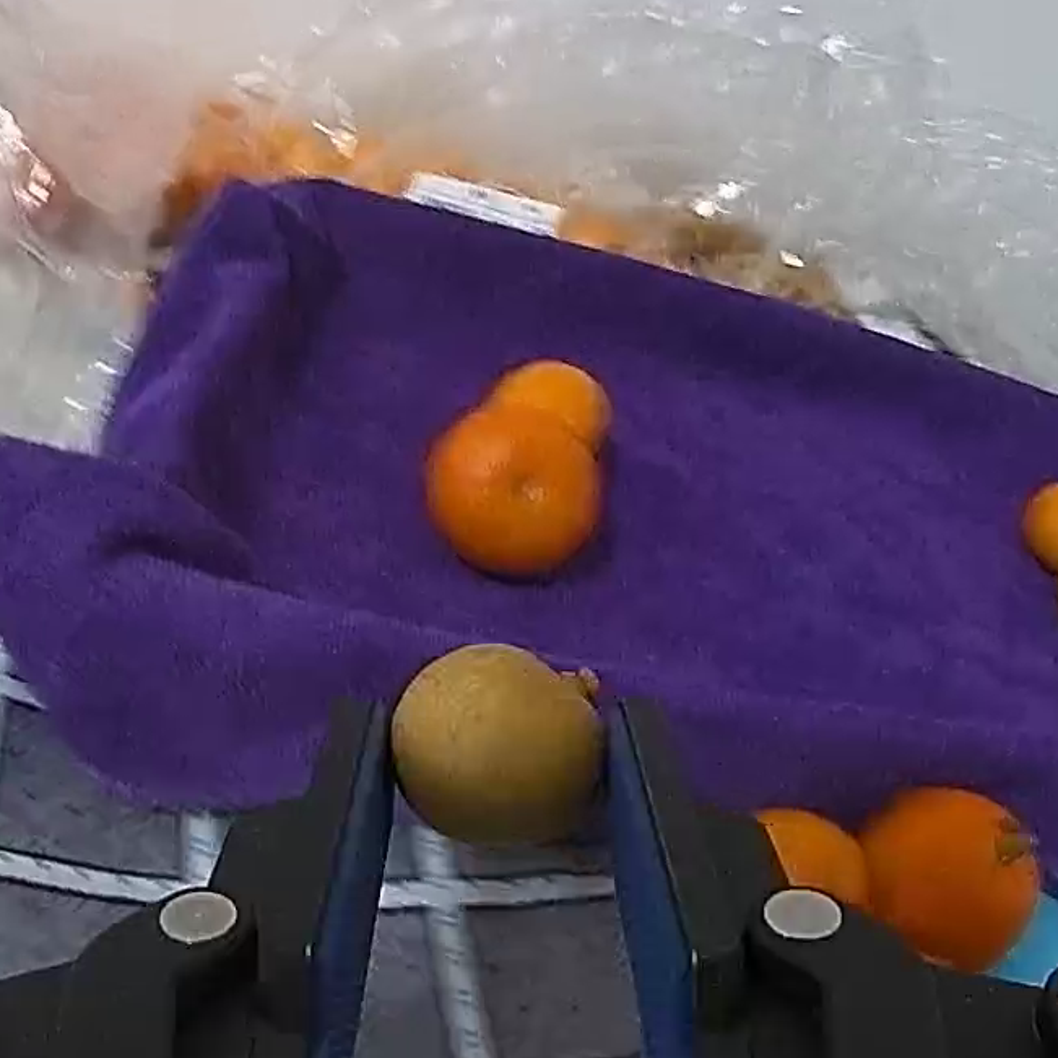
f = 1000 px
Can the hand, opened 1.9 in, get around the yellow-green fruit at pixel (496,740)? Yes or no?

yes

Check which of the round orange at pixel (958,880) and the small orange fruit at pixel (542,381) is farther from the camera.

the small orange fruit

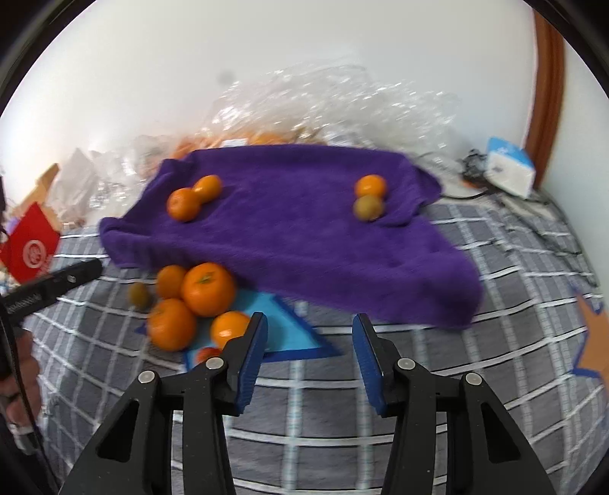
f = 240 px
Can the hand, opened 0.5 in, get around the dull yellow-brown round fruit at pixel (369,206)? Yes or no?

no

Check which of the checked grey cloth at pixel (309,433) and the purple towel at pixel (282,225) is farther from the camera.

the purple towel

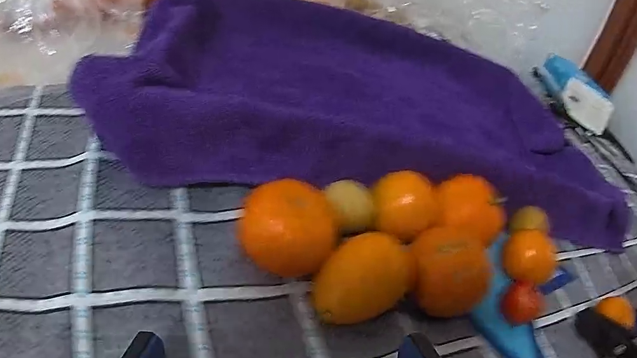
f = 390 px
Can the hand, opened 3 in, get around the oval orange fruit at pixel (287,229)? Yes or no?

yes

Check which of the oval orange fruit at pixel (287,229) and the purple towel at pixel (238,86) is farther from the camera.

the purple towel

